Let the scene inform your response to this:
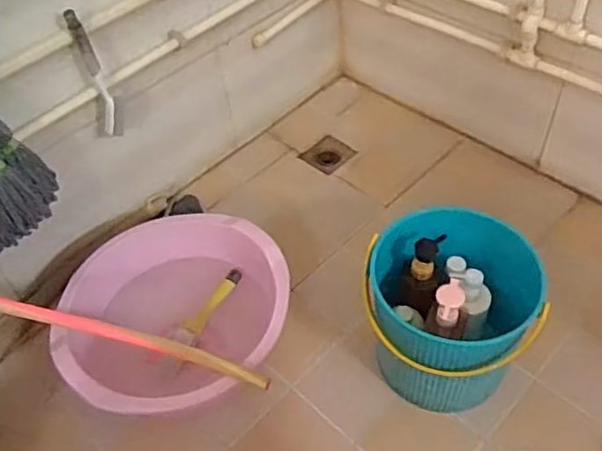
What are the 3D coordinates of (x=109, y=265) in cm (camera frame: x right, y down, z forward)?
(-33.8, 7.1, 105.9)

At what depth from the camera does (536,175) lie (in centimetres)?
135.4

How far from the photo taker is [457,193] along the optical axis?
1.33 metres

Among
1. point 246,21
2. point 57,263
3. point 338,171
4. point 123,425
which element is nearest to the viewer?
point 123,425

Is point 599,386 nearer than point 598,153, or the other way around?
point 599,386

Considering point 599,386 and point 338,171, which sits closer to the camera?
point 599,386

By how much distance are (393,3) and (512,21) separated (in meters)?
0.31

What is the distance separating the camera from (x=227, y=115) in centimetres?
138.0

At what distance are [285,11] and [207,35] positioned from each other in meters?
0.22

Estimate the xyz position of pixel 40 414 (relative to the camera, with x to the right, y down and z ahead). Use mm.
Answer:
(-448, 326, 1033)

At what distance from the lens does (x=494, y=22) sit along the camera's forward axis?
3.908 feet

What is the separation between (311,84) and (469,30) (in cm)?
43.7

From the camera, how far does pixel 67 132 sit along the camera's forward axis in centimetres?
105.1

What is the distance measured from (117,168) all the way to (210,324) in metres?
0.36

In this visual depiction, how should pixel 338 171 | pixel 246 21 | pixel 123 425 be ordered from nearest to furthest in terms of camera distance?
pixel 123 425
pixel 246 21
pixel 338 171

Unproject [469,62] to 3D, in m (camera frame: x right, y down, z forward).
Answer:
(0.373, -0.360, 1.330)

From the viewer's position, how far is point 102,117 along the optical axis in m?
1.12

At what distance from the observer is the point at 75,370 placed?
96.6 centimetres

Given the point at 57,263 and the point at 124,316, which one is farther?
the point at 57,263

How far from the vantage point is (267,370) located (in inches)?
41.69

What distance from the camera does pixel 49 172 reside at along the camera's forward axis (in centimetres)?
103.1

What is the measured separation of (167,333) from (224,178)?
0.47 meters

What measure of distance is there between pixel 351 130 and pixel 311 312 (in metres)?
0.57
